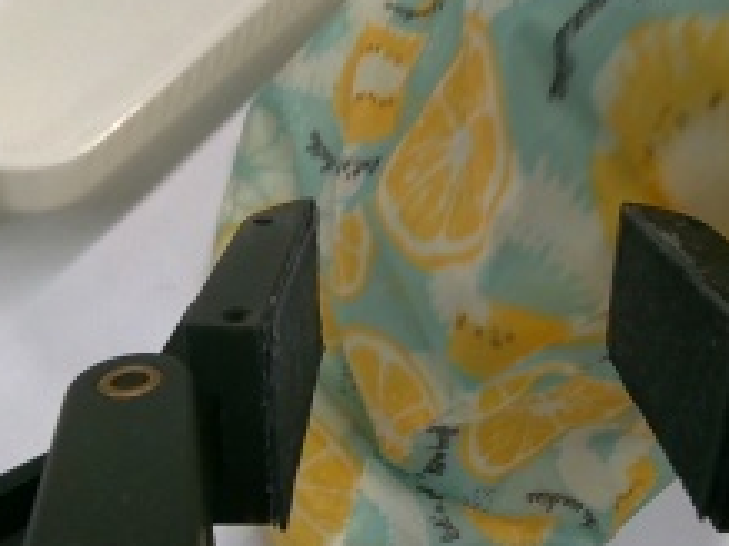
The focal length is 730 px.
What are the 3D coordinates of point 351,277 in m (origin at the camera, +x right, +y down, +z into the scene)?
(-0.003, 0.001, 0.188)

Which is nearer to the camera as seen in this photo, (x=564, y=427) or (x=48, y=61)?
(x=564, y=427)

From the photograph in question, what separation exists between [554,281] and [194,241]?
12.9 cm

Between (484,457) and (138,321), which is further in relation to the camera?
(138,321)

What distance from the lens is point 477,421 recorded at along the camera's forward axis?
6.95 inches

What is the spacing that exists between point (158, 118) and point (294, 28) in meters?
0.063

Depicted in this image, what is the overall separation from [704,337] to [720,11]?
2.02 inches

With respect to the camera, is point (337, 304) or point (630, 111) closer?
point (630, 111)

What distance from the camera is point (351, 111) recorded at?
20.1 centimetres

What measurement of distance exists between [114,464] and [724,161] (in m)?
0.079

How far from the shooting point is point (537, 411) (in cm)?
17.3

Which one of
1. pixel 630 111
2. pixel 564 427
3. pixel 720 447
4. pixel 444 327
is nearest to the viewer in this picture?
pixel 720 447

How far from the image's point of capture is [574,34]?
11.6cm

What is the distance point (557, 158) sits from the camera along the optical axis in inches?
4.96

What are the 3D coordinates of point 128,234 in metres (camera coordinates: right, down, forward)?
(-0.071, -0.012, 0.222)

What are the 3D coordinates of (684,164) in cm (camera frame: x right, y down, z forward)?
(4.3, -1.5, 9.5)

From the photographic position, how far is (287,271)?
89mm

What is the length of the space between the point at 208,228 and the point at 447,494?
10.9 cm

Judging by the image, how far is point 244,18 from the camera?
0.218m

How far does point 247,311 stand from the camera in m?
0.079

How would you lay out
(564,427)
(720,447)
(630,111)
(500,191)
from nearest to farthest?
(720,447) < (630,111) < (500,191) < (564,427)

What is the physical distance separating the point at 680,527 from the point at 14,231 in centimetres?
23.9

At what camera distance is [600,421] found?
17.7 centimetres
